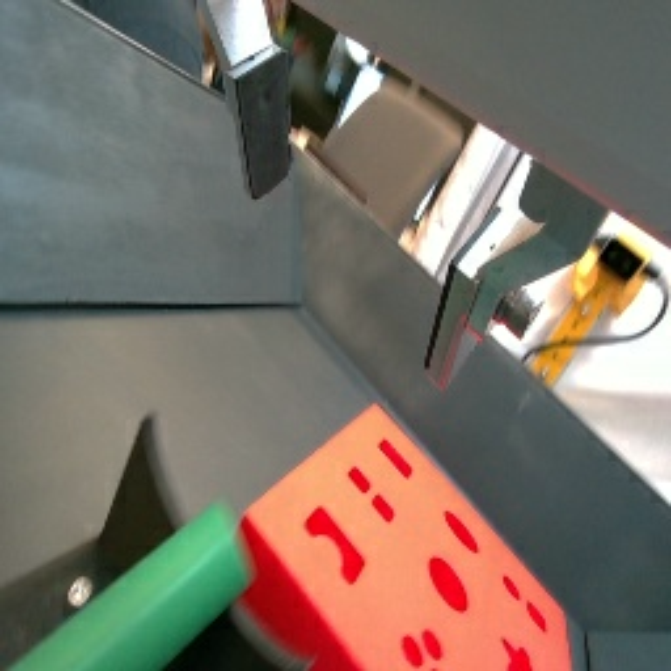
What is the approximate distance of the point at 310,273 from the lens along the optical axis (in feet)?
2.132

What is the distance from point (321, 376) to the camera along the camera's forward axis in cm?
52.8

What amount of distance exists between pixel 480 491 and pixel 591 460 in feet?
0.433

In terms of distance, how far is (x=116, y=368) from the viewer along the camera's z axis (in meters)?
0.330

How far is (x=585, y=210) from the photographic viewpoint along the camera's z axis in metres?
0.086

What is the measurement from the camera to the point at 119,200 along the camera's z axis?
387mm

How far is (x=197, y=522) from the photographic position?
0.573 ft

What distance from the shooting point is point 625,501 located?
0.475m

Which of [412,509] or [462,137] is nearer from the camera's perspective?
[412,509]

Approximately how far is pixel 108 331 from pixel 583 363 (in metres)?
0.575

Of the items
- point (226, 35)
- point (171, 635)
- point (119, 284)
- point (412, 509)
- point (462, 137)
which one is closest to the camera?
point (226, 35)

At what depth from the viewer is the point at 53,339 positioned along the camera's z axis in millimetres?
311

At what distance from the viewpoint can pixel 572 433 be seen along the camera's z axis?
0.501m

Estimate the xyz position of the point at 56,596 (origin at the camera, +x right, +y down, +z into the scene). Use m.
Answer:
(-0.132, 0.095, 0.197)

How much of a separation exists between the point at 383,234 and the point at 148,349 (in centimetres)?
36.6

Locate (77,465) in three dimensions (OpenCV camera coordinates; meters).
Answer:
(-0.158, 0.061, 0.256)

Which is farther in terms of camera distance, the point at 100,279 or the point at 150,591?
the point at 100,279

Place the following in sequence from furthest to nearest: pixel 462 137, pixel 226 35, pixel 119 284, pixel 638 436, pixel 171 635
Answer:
pixel 462 137
pixel 638 436
pixel 119 284
pixel 171 635
pixel 226 35

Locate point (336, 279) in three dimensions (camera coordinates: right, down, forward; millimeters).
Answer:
(14, -65, 632)

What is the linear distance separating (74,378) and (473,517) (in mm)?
359

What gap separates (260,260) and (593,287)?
1.451 ft

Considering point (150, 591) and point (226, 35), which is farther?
point (150, 591)

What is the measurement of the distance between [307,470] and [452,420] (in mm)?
315
